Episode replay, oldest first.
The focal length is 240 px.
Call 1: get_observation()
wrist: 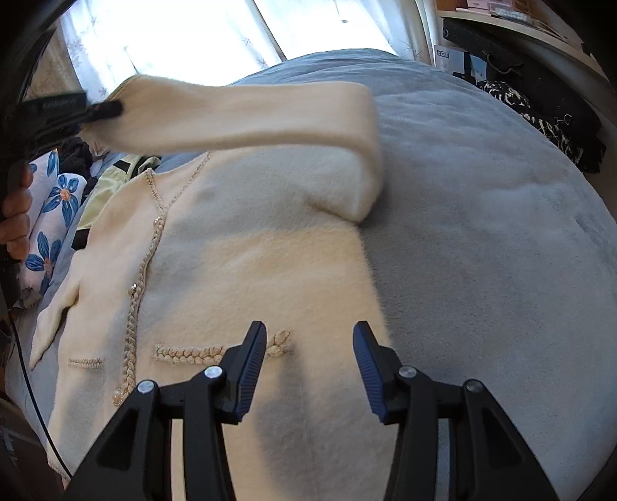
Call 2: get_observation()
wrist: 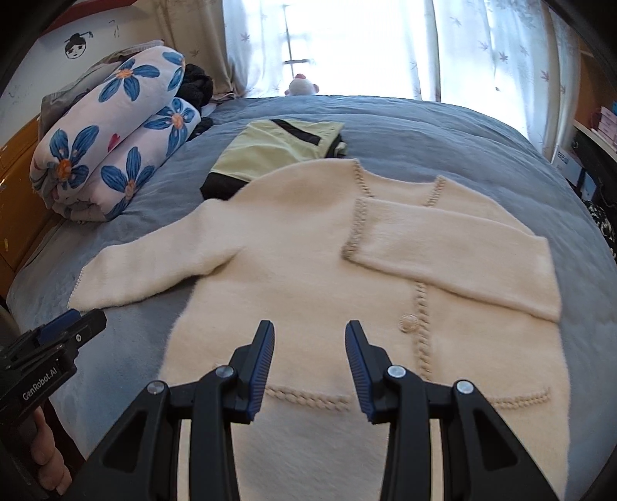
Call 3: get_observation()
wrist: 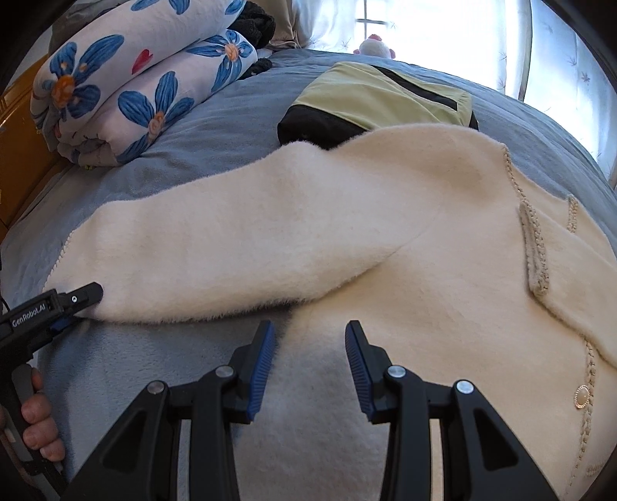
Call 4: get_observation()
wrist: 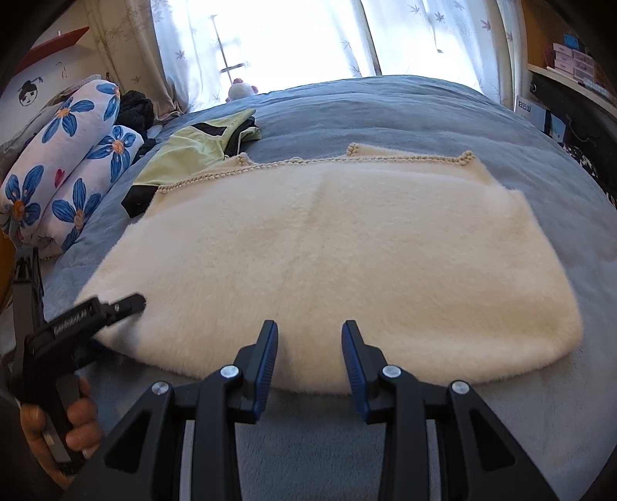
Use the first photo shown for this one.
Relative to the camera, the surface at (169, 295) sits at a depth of 8.7 inches.
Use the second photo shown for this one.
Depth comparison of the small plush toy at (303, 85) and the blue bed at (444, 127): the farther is the small plush toy.
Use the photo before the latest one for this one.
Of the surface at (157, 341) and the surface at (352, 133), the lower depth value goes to the surface at (157, 341).
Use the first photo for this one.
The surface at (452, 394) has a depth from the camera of 2.5 inches.
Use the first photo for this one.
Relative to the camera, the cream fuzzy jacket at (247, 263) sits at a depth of 8.6 inches.
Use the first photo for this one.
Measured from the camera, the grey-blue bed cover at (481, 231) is 7.1 inches away.
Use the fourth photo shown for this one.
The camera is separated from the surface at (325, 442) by 4.7 inches.
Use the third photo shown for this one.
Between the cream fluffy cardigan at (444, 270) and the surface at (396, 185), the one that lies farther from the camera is the surface at (396, 185).
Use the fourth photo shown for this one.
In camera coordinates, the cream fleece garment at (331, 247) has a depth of 7.1 inches.
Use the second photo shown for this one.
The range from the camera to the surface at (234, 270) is 12.3 inches.
